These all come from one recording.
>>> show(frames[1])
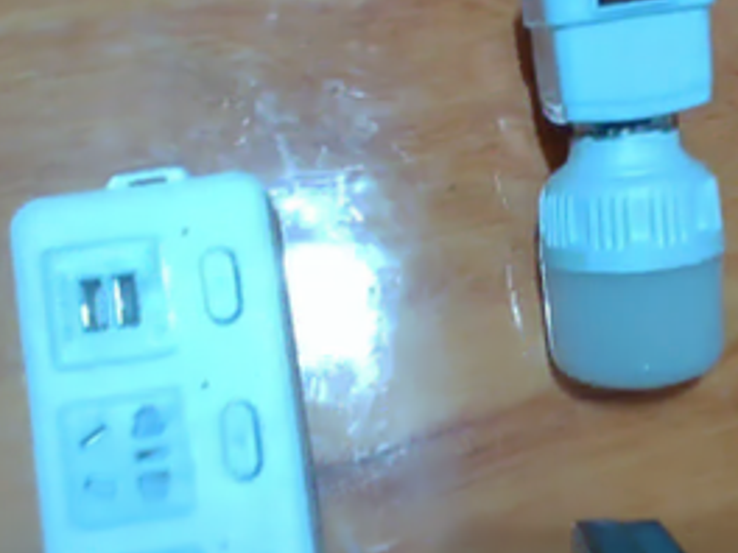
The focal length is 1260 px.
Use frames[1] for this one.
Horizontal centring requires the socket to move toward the right.
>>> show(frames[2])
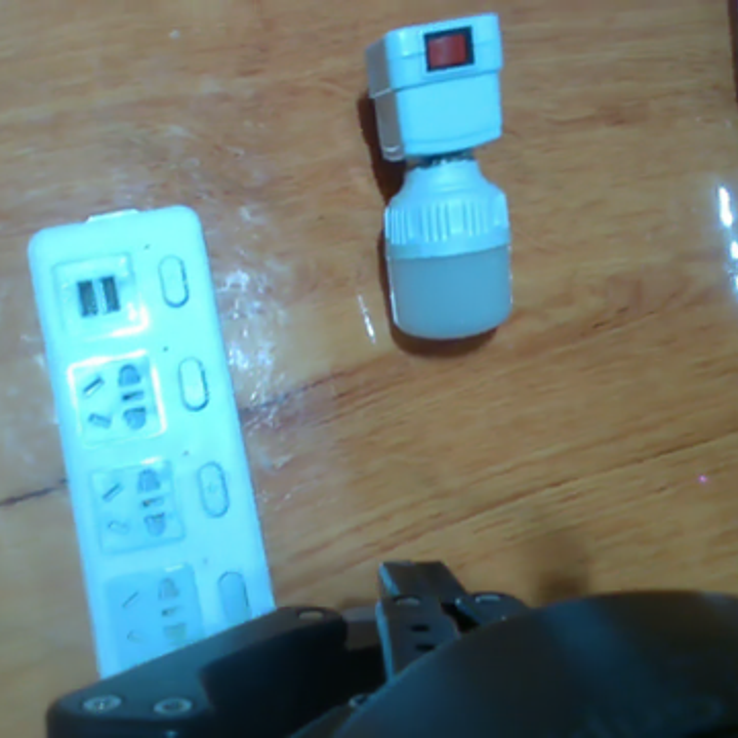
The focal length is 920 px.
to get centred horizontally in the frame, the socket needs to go right.
